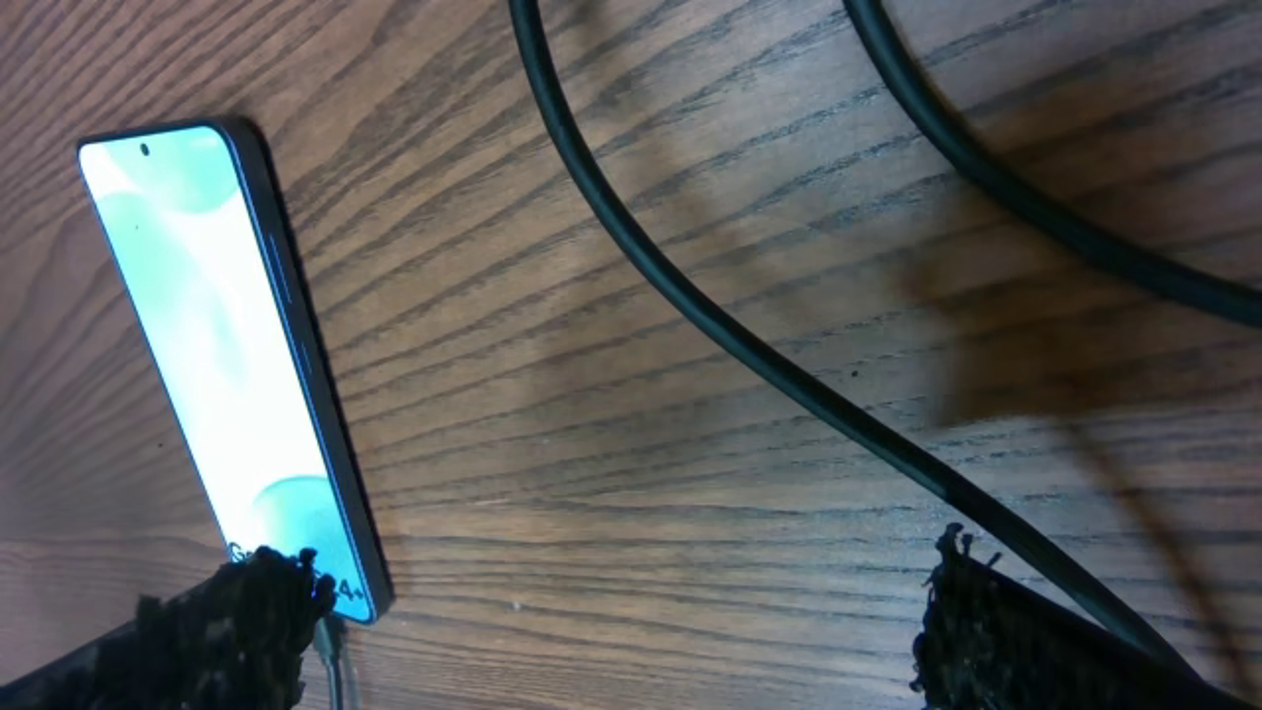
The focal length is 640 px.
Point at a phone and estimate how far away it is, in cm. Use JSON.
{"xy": [178, 178], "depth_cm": 16.8}
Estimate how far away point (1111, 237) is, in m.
0.094
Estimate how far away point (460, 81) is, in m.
0.133
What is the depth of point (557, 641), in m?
0.185
